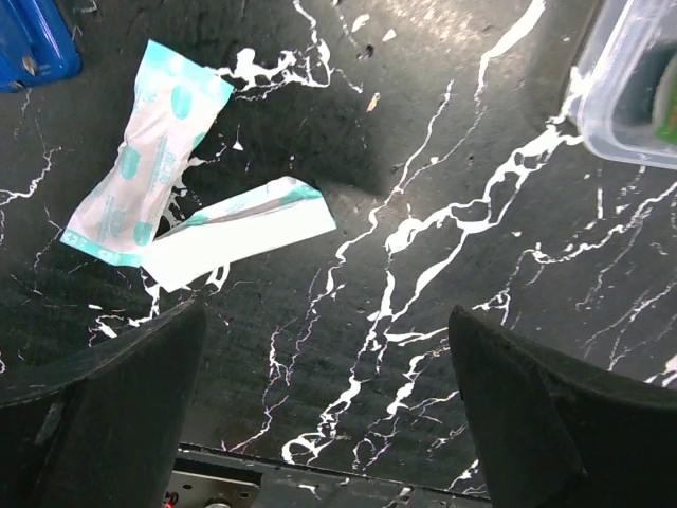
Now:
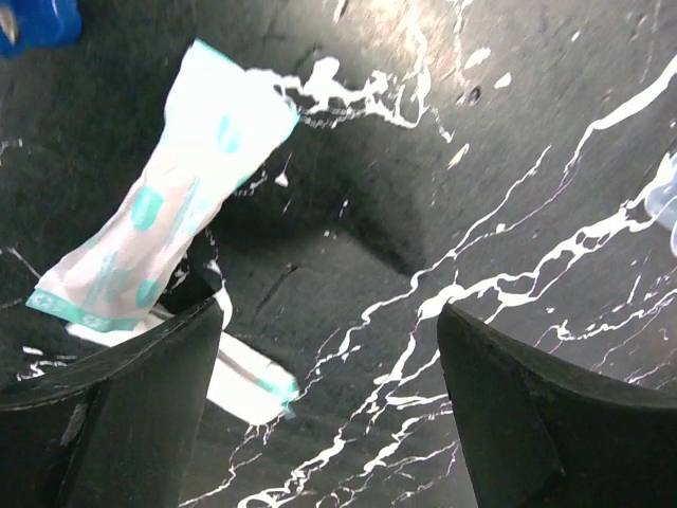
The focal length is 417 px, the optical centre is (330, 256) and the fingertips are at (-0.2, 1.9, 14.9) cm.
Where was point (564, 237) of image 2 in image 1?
[501, 160]
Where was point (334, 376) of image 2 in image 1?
[330, 314]
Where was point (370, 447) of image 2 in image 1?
[386, 387]
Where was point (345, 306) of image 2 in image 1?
[319, 247]
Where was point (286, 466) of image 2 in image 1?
[313, 408]
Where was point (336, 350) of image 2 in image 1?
[324, 290]
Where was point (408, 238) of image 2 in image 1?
[354, 180]
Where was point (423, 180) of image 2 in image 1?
[350, 128]
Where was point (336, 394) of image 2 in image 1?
[337, 333]
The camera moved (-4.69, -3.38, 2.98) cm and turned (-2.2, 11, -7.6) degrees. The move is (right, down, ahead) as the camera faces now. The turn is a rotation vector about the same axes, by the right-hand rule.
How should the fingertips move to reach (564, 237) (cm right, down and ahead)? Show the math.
In image 1: (501, 160)
Lens distortion: small
Without the rotation = (501, 160) rotated by (2.2, -11, 7.6) degrees = (426, 166)
Parallax in x = 426 - 564 = -138 px
Pixels from centre = 426 - 330 = 96 px
Depth = (focal length * move right - pixels from centre * move ahead) / parallax = (417 * (-4.69) - 96 * 2.98) / (-138) = (-1955.73 - 286.08) / (-138) = -2241.81 / (-138) = 16.2 cm
Right of the camera = (x - centre x) * depth / focal length = (564 - 330) * 16.2 / 417 = 9.1 cm
Down from the camera = (y - centre y) * depth / focal length = (237 - 256) * 16.2 / 417 = -0.7 cm
From the fingertips = (right, down, depth) - fingertips = (9.1, -0.7, 16.2) - (-0.2, 1.9, 14.9) = (9.3, -2.6, 1.3) cm
Between the fingers? no
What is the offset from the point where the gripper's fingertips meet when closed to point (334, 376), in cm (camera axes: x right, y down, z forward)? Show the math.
In image 1: (330, 314)
Lens distortion: small
Without the rotation = (330, 314) rotated by (2.2, -11, 7.6) degrees = (243, 293)
Parallax in x = 243 - 334 = -91 px
Pixels from centre = 243 - 330 = -87 px
Depth = (focal length * move right - pixels from centre * move ahead) / parallax = (417 * (-4.69) - (-87) * 2.98) / (-91) = (-1955.73 - (-259.26)) / (-91) = -1696.47 / (-91) = 18.6 cm
Right of the camera = (x - centre x) * depth / focal length = (334 - 330) * 18.6 / 417 = 0.2 cm
Down from the camera = (y - centre y) * depth / focal length = (376 - 256) * 18.6 / 417 = 5.4 cm
From the fingertips = (right, down, depth) - fingertips = (0.2, 5.4, 18.6) - (-0.2, 1.9, 14.9) = (0.4, 3.5, 3.7) cm
Between the fingers? no
